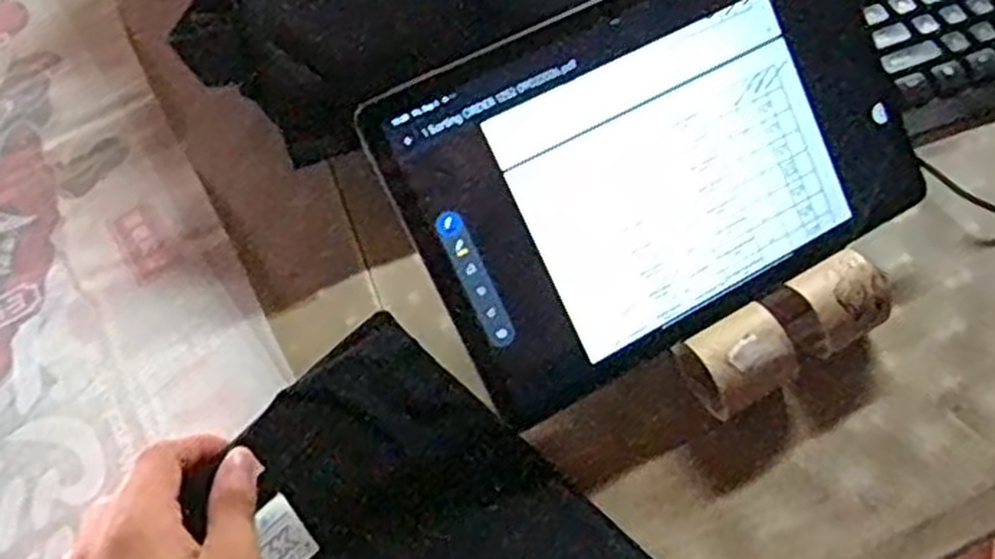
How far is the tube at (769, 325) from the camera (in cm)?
42.9
